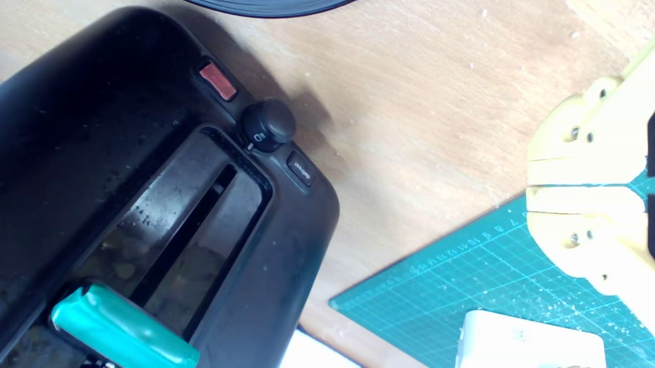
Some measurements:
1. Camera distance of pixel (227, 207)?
about 25 cm
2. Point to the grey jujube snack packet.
This photo doesn't show any grey jujube snack packet.
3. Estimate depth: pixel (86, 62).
about 22 cm
